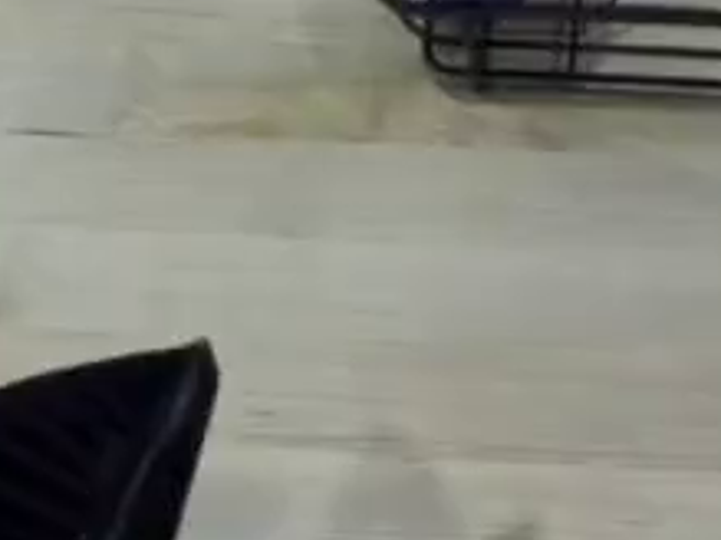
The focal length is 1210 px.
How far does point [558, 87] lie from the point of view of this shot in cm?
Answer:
53.1 centimetres
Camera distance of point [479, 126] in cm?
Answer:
53.0 centimetres
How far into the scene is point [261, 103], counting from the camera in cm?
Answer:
55.0 centimetres
